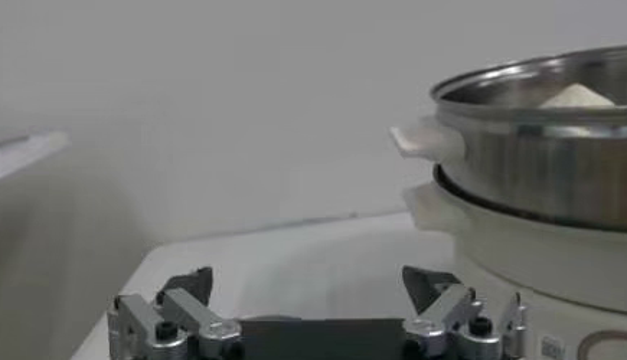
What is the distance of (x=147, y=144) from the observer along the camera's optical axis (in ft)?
2.308

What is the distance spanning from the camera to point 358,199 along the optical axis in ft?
2.400

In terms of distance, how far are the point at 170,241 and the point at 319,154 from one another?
0.904ft

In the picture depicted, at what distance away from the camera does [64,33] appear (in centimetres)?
65.4

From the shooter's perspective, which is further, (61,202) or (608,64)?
(61,202)

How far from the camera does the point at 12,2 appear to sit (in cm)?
64.0

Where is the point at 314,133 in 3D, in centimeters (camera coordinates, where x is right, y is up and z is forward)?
(0.1, 6.9, 70.1)

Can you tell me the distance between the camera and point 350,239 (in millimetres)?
667

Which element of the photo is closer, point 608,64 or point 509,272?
point 509,272

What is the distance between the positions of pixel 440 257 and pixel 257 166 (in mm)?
294

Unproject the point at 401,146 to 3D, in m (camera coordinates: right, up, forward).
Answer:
(0.066, 0.026, 0.363)

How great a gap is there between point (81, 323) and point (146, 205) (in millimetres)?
253

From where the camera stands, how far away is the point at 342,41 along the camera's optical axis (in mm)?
663

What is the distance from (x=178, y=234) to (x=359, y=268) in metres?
0.317

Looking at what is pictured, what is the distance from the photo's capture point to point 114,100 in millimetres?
683

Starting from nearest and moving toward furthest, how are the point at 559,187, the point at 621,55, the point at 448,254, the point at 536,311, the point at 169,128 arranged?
the point at 559,187 < the point at 536,311 < the point at 621,55 < the point at 448,254 < the point at 169,128

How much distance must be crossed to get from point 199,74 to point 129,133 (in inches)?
5.62

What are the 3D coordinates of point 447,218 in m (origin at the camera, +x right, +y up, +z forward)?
(0.101, -0.029, 0.368)

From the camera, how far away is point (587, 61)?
1.553ft

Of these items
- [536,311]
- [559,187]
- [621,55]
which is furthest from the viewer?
[621,55]

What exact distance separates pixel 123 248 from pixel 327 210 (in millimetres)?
337

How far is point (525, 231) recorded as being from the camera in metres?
0.314

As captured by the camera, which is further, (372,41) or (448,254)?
(372,41)
